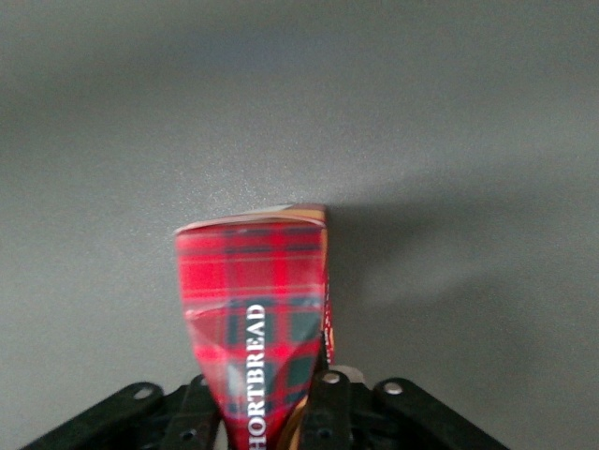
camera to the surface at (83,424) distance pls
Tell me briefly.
It's roughly 95 mm from the lens.
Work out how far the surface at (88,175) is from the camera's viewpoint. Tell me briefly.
The camera is 208 mm from the surface at (88,175).
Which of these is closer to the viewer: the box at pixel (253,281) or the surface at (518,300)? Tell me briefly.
The nearer one is the box at pixel (253,281).
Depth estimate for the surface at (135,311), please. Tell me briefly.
It's about 210 mm away.
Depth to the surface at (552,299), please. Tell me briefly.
About 188 mm from the camera.
